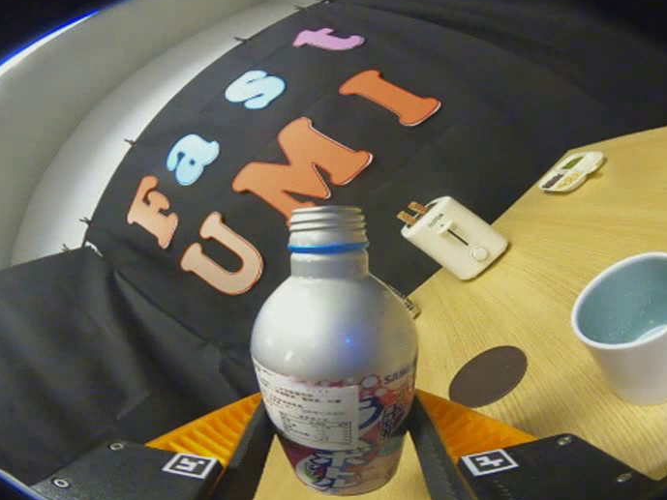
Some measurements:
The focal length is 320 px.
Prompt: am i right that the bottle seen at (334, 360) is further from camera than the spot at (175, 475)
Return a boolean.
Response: True

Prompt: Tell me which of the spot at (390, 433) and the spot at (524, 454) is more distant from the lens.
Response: The spot at (390, 433).

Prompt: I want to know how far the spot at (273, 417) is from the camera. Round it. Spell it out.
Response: Eleven centimetres.

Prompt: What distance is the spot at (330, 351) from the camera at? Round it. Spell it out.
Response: Nine centimetres.

